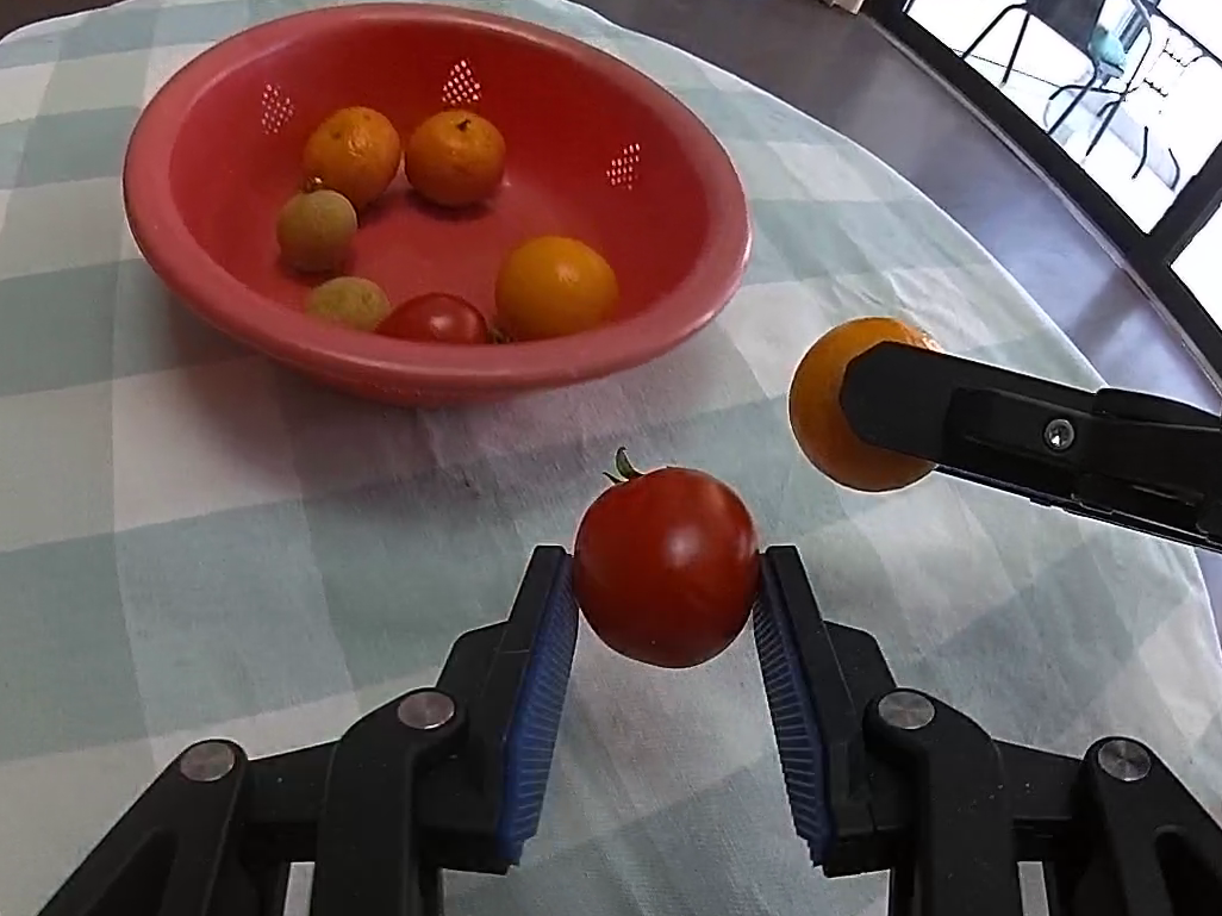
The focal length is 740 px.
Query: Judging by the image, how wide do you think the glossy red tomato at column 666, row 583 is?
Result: 3.0cm.
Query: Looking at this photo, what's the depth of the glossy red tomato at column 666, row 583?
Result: 10.9cm.
